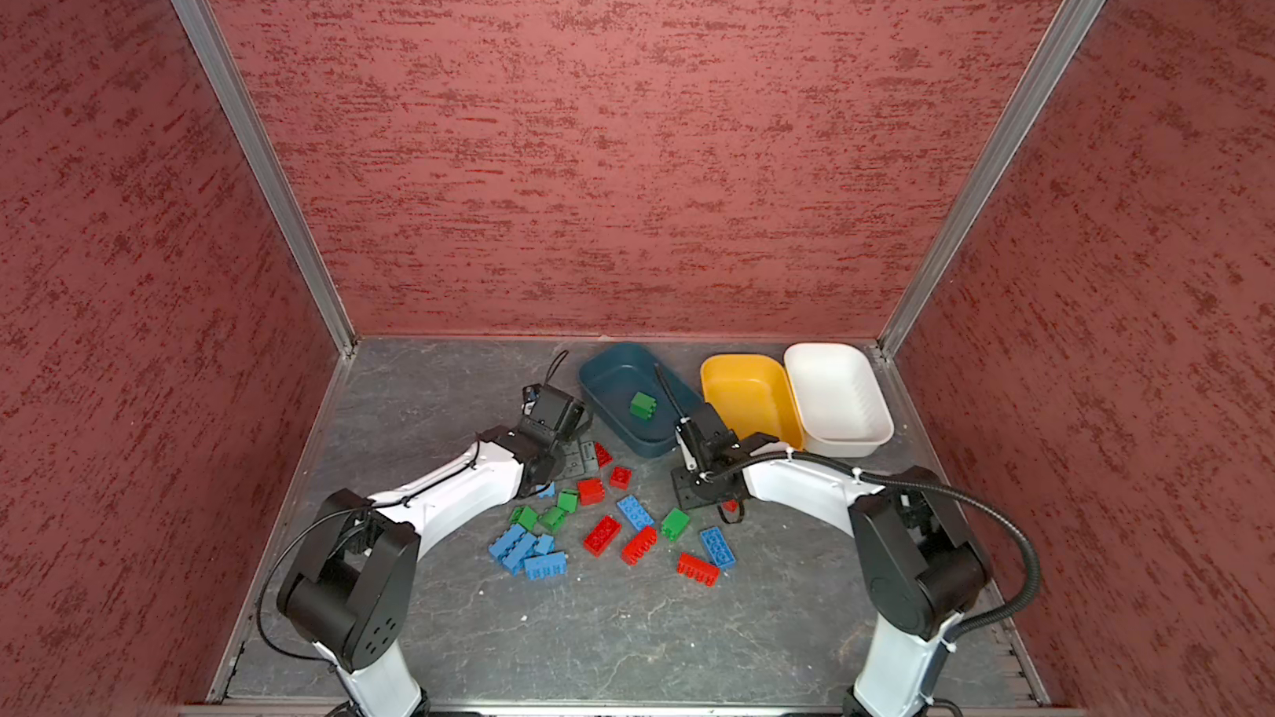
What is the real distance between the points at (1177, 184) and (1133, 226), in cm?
6.3
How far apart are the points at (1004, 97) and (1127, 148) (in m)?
0.219
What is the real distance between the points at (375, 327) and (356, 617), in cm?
91.5
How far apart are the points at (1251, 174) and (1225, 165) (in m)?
0.028
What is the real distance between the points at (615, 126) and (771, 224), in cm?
34.1
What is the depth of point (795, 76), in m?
0.842
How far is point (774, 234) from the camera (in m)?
1.058
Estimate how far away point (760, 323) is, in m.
1.235
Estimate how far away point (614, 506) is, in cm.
97.9
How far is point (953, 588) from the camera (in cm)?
50.1
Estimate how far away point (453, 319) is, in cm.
124.3
